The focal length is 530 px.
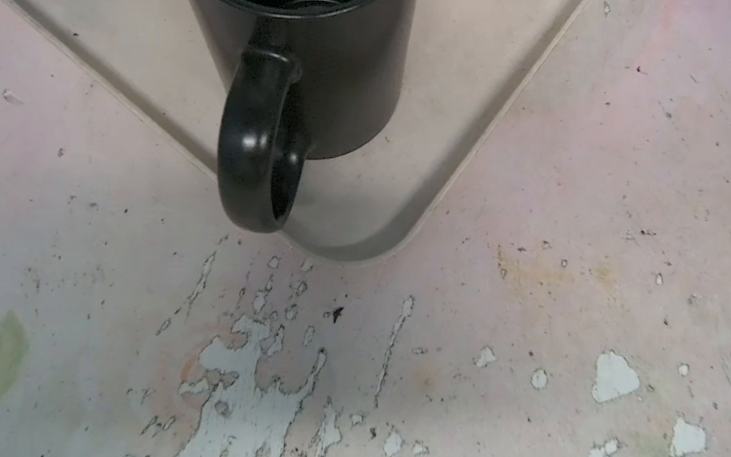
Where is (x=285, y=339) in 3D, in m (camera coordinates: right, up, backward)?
(-0.031, -0.040, -0.220)

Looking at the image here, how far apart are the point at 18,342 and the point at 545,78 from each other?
24.7 cm

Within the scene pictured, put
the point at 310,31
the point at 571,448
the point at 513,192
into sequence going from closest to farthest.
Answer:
1. the point at 310,31
2. the point at 571,448
3. the point at 513,192

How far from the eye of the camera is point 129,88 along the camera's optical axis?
24.2 centimetres

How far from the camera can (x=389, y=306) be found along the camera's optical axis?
22.4cm

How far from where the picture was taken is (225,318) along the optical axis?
0.727 feet

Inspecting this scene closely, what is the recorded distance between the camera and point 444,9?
0.254 meters

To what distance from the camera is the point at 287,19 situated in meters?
0.141

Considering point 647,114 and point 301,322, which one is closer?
point 301,322

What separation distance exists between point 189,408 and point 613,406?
0.548 feet

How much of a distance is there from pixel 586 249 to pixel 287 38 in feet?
0.517

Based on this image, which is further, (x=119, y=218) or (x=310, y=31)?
(x=119, y=218)

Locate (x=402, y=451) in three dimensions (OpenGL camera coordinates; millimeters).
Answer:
(15, -79, -212)

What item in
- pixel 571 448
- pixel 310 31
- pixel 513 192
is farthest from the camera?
pixel 513 192

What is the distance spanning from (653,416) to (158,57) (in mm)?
260

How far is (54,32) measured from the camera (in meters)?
0.248

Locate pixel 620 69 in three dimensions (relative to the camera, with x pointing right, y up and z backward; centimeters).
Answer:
(12.9, 7.5, -25.2)

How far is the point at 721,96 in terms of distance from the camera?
0.251 meters

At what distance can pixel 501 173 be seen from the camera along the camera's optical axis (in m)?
0.238

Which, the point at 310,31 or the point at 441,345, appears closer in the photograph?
the point at 310,31

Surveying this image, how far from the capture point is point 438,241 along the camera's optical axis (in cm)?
23.1

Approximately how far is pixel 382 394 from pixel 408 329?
2.5 centimetres

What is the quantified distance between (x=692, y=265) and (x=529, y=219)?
7.6cm
